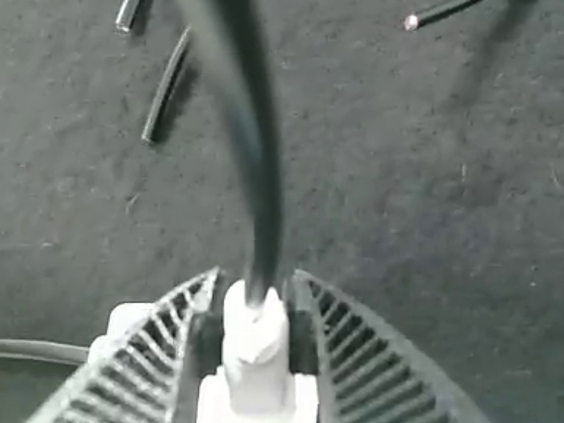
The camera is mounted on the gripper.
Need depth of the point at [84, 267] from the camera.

183 millimeters

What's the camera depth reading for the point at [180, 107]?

187 millimeters

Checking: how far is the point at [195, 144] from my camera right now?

182 millimeters

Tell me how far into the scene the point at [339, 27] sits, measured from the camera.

177 millimeters

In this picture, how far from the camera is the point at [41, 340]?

182 millimeters

